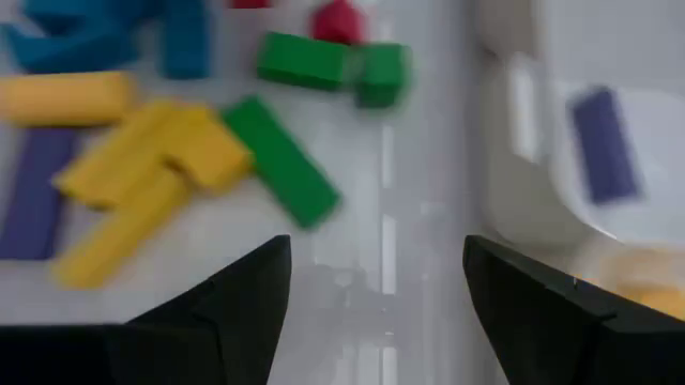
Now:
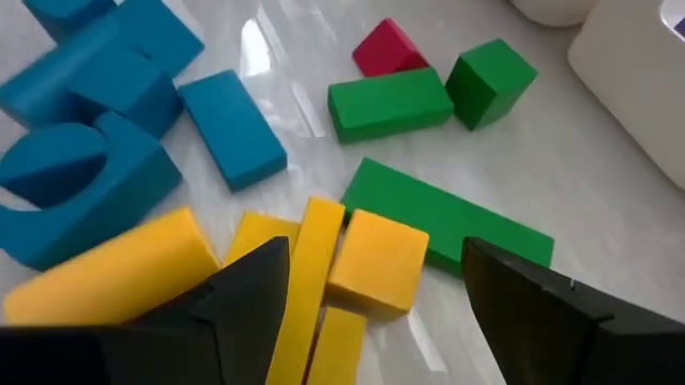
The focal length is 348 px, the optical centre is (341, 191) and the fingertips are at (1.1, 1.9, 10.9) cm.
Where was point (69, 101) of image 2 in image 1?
out of view
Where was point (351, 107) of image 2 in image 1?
[270, 53]
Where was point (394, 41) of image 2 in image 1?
[334, 16]
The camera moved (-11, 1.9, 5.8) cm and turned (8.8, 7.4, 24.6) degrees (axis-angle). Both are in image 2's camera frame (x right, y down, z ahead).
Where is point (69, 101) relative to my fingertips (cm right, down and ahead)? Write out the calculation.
Match in image 1: out of view, so can't triangulate
Depth by eye ≈ 15.1 cm
Right of the camera ≈ -12.0 cm
Down from the camera ≈ -4.0 cm
Offset = (right, down, depth) - fingertips = (-12.0, -4.0, 15.1) - (1.1, 1.9, 10.9) = (-13.1, -5.9, 4.2) cm
Between the fingers? no
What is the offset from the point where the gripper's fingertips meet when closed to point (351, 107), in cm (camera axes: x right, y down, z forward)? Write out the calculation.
Match in image 1: (270, 53)
Lens distortion: small
With the camera's turn undone = (270, 53) rotated by (-8.8, -7.4, -24.6) degrees = (186, 157)
Disparity in x = 186 - 351 = -165 px
Pixels from centre = 186 - 341 = -155 px
Depth = (focal length * move right - pixels from centre * move ahead) / disparity = (348 * (-11) - (-155) * 5.8) / (-165) = (-3828 - (-899)) / (-165) = -2929 / (-165) = 17.8 cm
Right of the camera = (x - centre x) * depth / focal length = (351 - 341) * 17.8 / 348 = 0.5 cm
Down from the camera = (y - centre y) * depth / focal length = (107 - 191) * 17.8 / 348 = -4.3 cm
Offset = (right, down, depth) - fingertips = (0.5, -4.3, 17.8) - (1.1, 1.9, 10.9) = (-0.6, -6.2, 6.9) cm
Between the fingers? no
